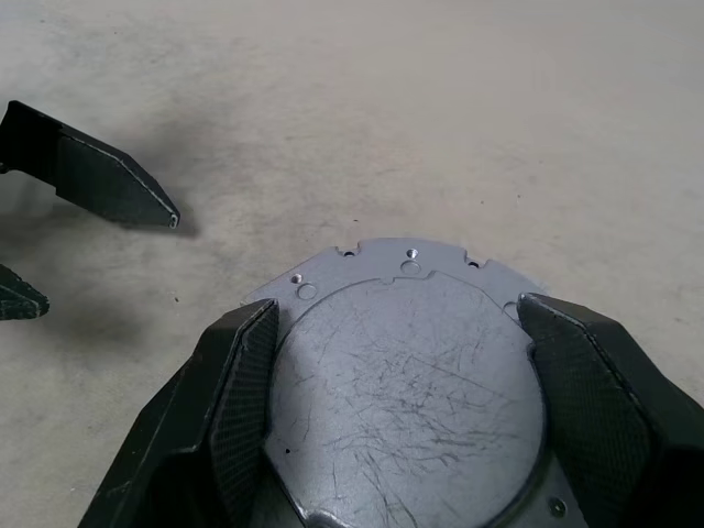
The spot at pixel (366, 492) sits 0.08 meters from the camera.
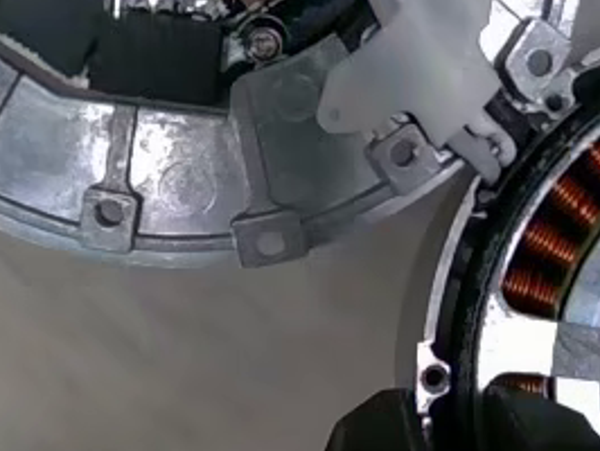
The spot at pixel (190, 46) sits 0.10 meters from the camera.
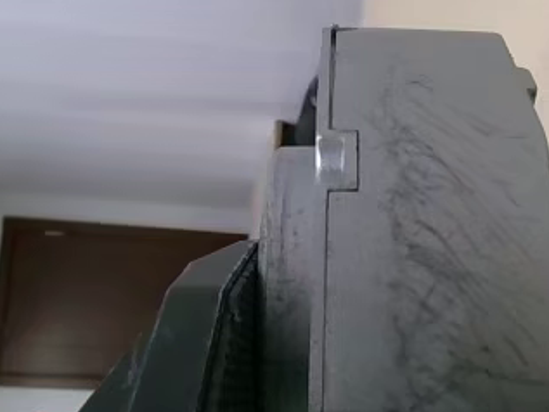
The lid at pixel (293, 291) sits 0.08 meters from the camera.
